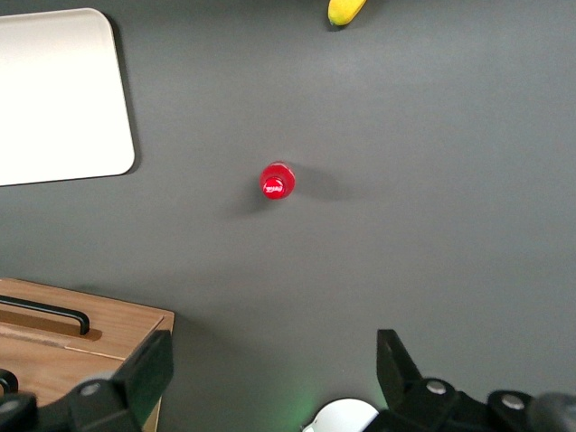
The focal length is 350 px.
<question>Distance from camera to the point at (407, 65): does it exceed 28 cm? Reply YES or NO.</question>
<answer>YES</answer>
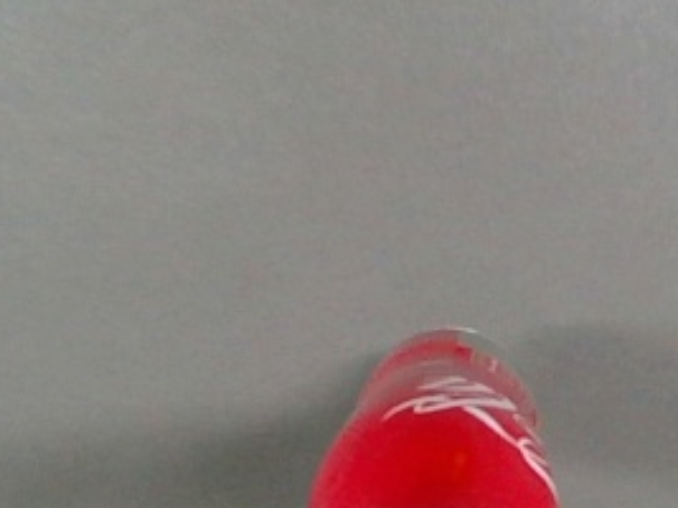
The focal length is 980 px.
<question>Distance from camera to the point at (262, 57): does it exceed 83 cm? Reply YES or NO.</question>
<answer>NO</answer>
